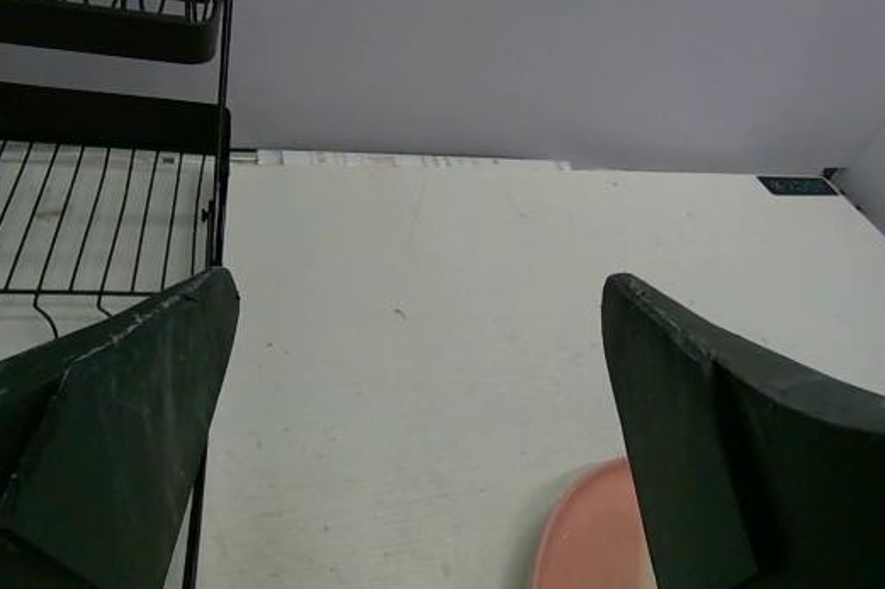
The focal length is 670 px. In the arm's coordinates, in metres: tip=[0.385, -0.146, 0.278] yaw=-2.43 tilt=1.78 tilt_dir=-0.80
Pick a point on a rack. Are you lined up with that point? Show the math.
Rack: pixel (78, 189)
Spot straight below the gripper: below the picture
Gap right in the picture ≈ -0.212 m
Gap up in the picture ≈ 0.294 m
Picture right, in the arm's axes = (cos(yaw), sin(yaw)) = (cos(-2.43), sin(-2.43)) = (-0.757, -0.653)
Picture up, in the arm's axes = (-sin(yaw), cos(yaw)) = (0.653, -0.757)
Move = gap right × picture right + gap up × picture up = -0.212 × (-0.757, -0.653) + 0.294 × (0.653, -0.757) = (0.352, -0.084) m
Target = tip + move = (0.385, -0.146) + (0.352, -0.084) = (0.737, -0.230) m
Length of the move = √(0.352² + (-0.084)²) = 0.362 m
Lined up (within 0.02 m)? 0.362 ≥ 0.02, so no
